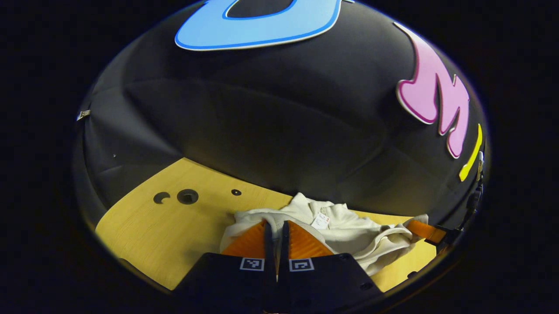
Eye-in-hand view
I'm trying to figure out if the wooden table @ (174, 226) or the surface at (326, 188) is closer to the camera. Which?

the wooden table @ (174, 226)

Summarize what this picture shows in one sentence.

A fisheye view shows a gripper with orange fingers at a cream-colored cloth item on a light wooden surface, with a black backdrop behind it bearing large blue and pink letter-like shapes.

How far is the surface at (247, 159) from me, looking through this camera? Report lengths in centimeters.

roughly 28.6 cm

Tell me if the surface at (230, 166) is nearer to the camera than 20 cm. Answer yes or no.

no

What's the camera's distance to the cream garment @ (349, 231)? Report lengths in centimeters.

roughly 24.9 cm

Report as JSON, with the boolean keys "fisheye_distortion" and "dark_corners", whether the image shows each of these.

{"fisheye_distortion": true, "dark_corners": true}

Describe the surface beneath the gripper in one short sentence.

It is a light wooden surface with a few dark round marks or holes on it.

